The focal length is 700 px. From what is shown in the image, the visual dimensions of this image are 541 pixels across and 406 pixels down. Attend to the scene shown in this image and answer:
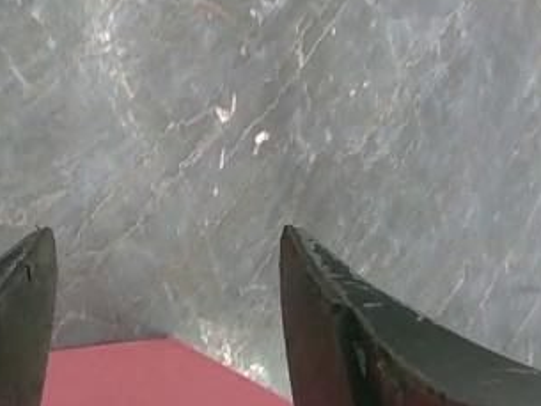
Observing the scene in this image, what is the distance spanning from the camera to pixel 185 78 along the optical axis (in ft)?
0.83

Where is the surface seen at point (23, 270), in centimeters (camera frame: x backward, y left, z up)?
(-11.2, 4.1, -1.1)

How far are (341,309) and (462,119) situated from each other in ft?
1.11

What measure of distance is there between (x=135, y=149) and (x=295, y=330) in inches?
5.16

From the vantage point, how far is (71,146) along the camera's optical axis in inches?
8.71

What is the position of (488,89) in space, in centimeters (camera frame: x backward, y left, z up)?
(-43.6, -13.0, 6.9)

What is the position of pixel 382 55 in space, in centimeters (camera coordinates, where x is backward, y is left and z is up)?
(-34.4, -5.4, 7.2)

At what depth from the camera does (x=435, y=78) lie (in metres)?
0.39

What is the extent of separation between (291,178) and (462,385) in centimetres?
23.9

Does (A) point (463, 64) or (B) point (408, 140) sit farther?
(A) point (463, 64)

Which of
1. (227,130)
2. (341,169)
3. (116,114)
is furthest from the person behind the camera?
(341,169)

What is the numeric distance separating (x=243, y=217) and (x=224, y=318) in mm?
43

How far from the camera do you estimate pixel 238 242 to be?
29.1cm

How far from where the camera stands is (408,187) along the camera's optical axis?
0.39 metres

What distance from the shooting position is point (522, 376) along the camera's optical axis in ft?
0.26

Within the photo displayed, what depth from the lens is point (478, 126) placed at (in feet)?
1.43

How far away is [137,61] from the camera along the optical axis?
23.4cm

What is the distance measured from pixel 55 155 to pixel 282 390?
0.570 feet

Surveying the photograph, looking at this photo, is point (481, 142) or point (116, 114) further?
point (481, 142)

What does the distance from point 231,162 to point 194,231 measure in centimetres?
3.2

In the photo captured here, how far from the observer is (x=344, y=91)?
1.072 ft

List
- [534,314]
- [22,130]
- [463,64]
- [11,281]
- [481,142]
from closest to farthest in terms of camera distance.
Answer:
[11,281] < [22,130] < [463,64] < [481,142] < [534,314]
